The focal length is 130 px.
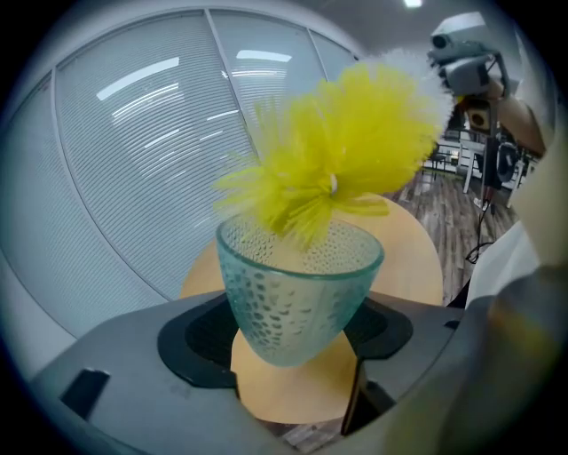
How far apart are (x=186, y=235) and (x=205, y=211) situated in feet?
0.58

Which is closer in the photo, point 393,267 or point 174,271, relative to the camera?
point 393,267

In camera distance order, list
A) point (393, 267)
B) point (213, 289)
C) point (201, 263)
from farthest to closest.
point (201, 263) > point (213, 289) > point (393, 267)

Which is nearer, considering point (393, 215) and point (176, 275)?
point (393, 215)

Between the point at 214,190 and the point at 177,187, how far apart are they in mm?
201

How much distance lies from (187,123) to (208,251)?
688 millimetres

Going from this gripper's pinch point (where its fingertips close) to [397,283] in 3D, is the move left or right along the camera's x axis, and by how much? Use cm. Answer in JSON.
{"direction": "right", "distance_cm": 24.2}

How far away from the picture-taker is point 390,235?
345 millimetres

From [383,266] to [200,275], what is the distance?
2.058ft

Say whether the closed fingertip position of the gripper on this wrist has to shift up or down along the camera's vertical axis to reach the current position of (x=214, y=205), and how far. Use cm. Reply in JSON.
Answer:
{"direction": "up", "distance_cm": 17.5}

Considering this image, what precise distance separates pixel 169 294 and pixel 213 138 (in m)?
1.01

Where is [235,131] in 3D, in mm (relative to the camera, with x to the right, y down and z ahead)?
(-300, -564, 676)

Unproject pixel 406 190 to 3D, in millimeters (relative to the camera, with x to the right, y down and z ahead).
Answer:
(1842, -542, 1587)

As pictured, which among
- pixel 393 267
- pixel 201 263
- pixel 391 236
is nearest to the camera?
pixel 393 267

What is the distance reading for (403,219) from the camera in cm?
37.2

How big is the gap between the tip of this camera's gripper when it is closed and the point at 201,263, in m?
0.59

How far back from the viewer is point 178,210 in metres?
0.61

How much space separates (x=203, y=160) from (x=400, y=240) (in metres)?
0.93

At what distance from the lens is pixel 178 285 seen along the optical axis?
68.9 cm

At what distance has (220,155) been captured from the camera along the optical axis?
672 mm

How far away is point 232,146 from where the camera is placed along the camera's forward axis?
698mm

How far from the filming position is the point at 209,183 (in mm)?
679

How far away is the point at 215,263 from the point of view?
0.50 meters

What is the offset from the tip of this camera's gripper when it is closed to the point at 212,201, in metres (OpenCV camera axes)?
(-0.438, -0.200, 0.611)

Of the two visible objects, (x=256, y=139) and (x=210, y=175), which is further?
(x=256, y=139)

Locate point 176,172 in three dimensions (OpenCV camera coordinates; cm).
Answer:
(-56.9, -27.8, 55.3)

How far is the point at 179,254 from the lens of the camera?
2.181ft
